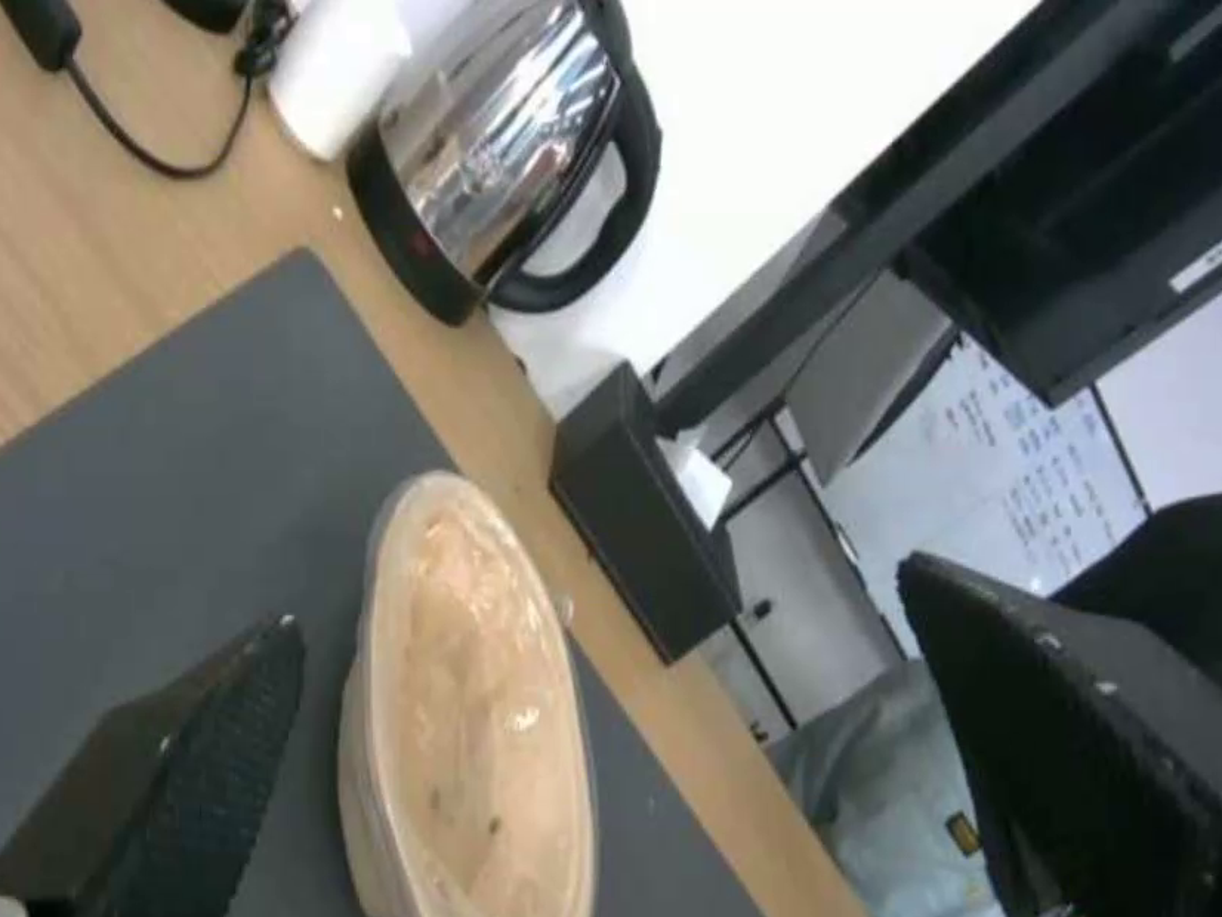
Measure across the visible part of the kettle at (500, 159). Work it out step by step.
Real span ≈ 25.0 cm
Edge pixels: (358, 204), (653, 112)
Span in the image = √((653 - 358)² + (204 - 112)²) = 309 px
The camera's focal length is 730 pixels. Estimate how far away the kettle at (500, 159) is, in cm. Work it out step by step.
Distance = focal length · real span / span in the image = 730 · 25.0 / 309 = 59.1 cm
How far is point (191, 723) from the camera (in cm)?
8.9
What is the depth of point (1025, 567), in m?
2.591
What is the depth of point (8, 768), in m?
0.220
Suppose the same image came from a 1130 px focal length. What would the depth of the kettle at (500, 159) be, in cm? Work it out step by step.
Distance = focal length · real span / span in the image = 1130 · 25.0 / 309 = 91.4 cm
